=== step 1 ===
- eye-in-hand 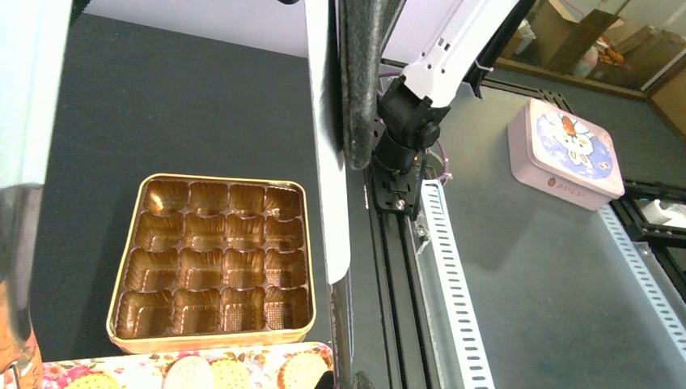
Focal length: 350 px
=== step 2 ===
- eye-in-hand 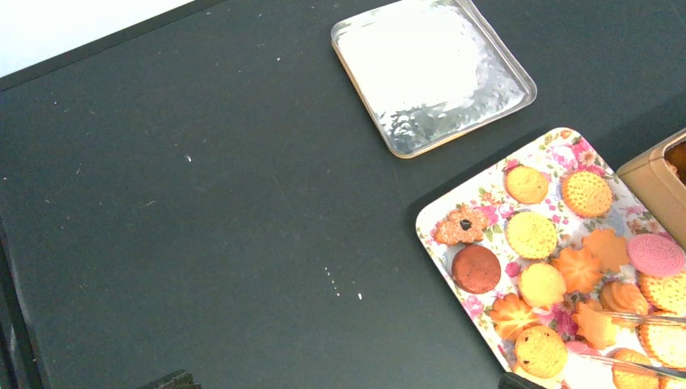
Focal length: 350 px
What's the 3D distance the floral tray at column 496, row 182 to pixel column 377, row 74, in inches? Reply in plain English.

It's about 7.0 inches.

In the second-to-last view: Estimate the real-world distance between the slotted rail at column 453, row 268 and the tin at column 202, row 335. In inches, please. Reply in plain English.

~13.0 inches

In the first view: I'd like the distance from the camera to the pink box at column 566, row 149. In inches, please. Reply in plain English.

The camera is 25.3 inches from the pink box at column 566, row 149.

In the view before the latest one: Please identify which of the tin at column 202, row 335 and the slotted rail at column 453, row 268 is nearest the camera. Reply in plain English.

The tin is closest.

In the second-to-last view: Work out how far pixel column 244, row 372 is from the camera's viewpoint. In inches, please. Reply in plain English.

Its depth is about 13.2 inches.

